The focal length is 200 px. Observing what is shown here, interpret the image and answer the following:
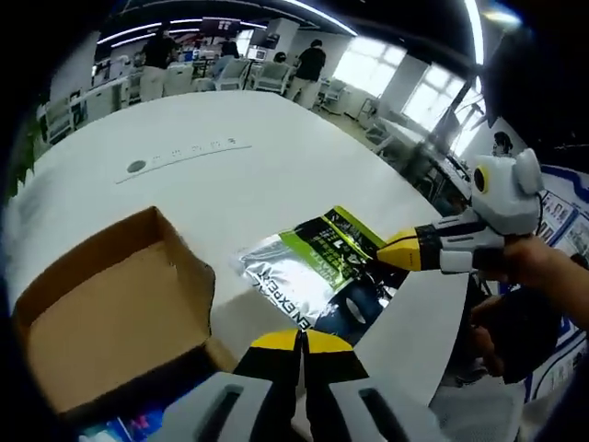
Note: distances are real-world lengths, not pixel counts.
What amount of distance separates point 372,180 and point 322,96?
13.640 ft

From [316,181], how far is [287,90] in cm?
326.1

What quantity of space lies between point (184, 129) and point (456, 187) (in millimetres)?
907

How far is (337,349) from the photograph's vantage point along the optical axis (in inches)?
3.20

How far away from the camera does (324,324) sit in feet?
0.441

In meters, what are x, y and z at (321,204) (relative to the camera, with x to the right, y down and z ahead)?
(0.031, -0.059, 0.323)

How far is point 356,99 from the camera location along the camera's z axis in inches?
136.21

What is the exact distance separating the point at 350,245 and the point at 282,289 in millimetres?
85

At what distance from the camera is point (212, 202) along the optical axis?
0.822 ft

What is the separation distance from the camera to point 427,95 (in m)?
2.469

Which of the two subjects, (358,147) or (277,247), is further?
(358,147)

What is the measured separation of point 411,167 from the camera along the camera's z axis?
30.21 inches

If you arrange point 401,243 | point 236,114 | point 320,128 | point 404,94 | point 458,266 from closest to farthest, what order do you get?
point 458,266 → point 401,243 → point 236,114 → point 320,128 → point 404,94

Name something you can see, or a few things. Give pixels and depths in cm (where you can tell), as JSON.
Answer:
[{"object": "white table", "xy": [258, 157], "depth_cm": 35.5}, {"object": "open cardboard shoe box", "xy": [101, 313]}, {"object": "thin strip", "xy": [184, 160], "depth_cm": 28.5}]

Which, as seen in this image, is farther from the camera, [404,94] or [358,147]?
[404,94]

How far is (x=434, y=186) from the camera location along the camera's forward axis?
1472mm

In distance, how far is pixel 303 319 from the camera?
0.133 m

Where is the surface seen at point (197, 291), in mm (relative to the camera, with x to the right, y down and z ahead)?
(-58, 28, 92)
